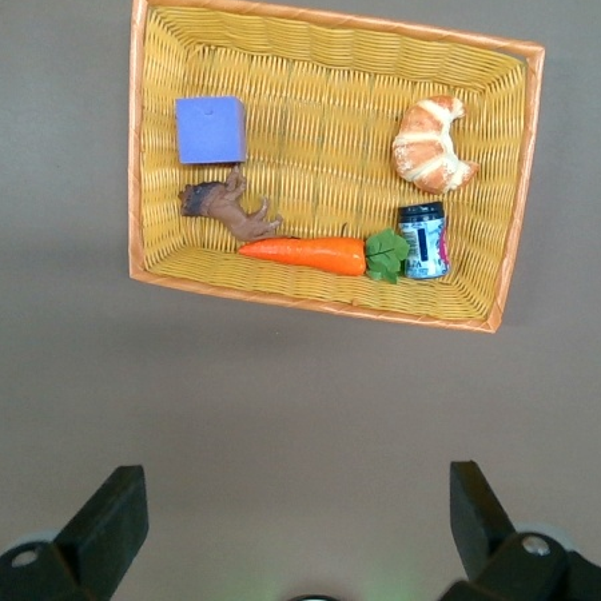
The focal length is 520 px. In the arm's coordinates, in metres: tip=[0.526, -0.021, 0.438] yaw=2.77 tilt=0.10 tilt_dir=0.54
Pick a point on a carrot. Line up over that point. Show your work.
Carrot: at (338, 254)
Where the gripper would land: (342, 267)
Offset right in the picture ≈ -0.004 m
Offset up in the picture ≈ 0.013 m
Picture right, in the arm's axes = (cos(yaw), sin(yaw)) = (cos(2.77), sin(2.77)) = (-0.932, 0.363)
Picture up, in the arm's axes = (-sin(yaw), cos(yaw)) = (-0.363, -0.932)
Move = offset right * picture right + offset up * picture up = -0.004 * (-0.932, 0.363) + 0.013 * (-0.363, -0.932) = (-0.001, -0.014) m
Target = tip + move = (0.526, -0.021) + (-0.001, -0.014) = (0.525, -0.035) m
Distance to move = sqrt((-0.001)^2 + (-0.014)^2) = 0.014 m
Lined up to begin with (within 0.02 m)? 0.014 < 0.02, so yes
